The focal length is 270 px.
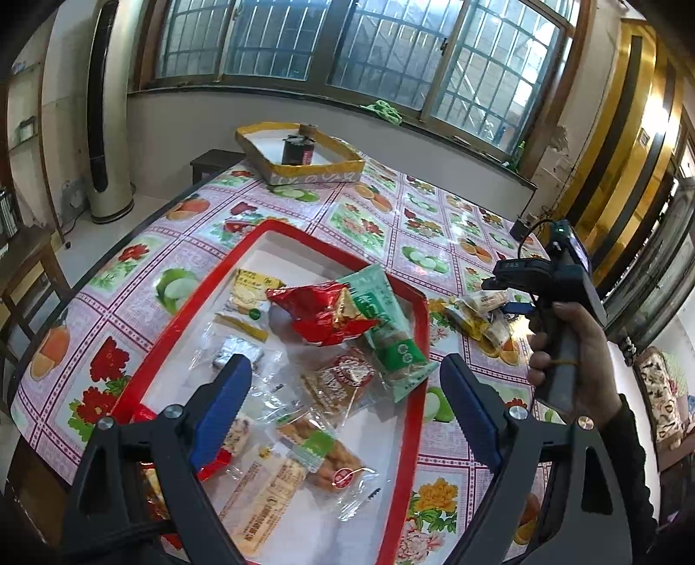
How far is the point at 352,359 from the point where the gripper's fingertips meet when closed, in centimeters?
7.8

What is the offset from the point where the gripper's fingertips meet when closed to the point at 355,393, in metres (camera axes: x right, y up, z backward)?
(0.008, -0.042, -0.052)

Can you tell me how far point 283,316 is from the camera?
0.230m

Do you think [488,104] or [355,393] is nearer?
[355,393]

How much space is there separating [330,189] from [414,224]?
179 mm

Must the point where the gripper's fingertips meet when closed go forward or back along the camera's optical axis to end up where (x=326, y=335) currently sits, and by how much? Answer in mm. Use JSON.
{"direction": "forward", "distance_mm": 68}

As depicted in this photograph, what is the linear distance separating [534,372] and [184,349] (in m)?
0.303

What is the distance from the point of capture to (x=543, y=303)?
0.222 meters

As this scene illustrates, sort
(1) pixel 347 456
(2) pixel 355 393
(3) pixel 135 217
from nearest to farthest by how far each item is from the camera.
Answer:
(1) pixel 347 456 < (2) pixel 355 393 < (3) pixel 135 217

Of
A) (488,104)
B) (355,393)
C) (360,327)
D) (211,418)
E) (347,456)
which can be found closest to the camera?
(211,418)

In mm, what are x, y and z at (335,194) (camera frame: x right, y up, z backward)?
(-16, 153, -424)

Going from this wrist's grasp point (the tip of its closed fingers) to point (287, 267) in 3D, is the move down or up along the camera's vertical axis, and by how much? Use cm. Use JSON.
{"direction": "up", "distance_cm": 5.5}

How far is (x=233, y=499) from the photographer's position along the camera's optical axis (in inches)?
4.49

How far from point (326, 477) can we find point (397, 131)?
4.607ft

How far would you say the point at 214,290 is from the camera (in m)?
0.217

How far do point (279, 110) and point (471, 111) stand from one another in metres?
1.099

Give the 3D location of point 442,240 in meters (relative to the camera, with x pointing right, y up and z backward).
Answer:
(0.190, 0.090, -0.488)

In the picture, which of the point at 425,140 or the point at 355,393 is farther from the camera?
the point at 425,140

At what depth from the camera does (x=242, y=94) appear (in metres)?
1.103

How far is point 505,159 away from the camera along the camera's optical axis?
4.032ft

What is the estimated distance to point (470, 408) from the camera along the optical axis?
81mm

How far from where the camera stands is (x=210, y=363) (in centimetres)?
17.7

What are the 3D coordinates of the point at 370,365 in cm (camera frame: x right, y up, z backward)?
(2.0, -6.2, -20.5)

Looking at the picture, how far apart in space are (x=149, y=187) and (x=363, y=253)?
1966 mm

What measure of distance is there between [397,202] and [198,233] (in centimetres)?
40.3

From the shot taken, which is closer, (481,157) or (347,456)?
(347,456)
